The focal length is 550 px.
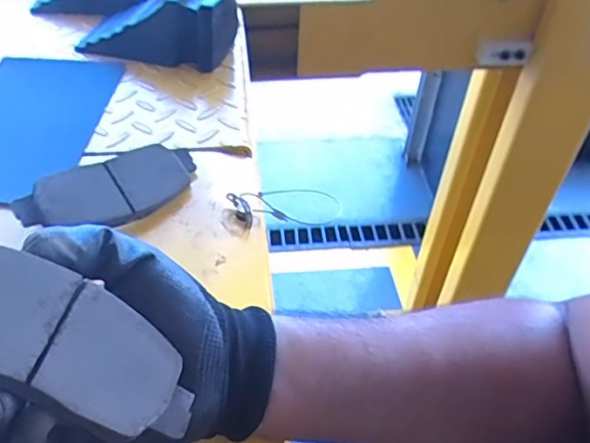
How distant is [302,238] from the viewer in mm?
2112

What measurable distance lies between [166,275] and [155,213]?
0.555 feet

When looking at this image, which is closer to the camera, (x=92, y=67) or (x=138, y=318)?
(x=138, y=318)

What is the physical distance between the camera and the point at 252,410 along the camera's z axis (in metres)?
0.29

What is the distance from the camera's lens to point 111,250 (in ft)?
0.86

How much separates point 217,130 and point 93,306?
298 millimetres

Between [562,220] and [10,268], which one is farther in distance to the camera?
[562,220]

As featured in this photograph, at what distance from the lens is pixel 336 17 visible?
1017 millimetres

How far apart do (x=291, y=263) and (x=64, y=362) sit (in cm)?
189.7

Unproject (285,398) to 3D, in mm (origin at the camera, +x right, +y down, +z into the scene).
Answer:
(-5, 95, 295)

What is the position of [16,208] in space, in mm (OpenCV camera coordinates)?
(-204, -9, 393)

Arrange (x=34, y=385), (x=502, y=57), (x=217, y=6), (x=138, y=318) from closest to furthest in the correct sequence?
1. (x=34, y=385)
2. (x=138, y=318)
3. (x=217, y=6)
4. (x=502, y=57)

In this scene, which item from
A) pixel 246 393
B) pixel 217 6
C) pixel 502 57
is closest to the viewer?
pixel 246 393

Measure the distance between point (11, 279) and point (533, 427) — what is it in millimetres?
293

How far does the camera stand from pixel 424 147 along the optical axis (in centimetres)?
252.0

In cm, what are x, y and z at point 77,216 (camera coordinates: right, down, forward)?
(-16.0, -0.3, 39.7)

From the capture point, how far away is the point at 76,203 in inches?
15.77

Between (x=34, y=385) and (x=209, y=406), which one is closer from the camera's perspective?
(x=34, y=385)

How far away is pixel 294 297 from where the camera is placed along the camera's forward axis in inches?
74.10

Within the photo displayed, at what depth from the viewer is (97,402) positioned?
0.23 meters

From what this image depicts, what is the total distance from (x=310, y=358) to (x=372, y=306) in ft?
5.39

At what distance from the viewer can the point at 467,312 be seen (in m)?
0.35

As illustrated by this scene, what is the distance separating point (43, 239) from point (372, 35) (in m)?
0.92
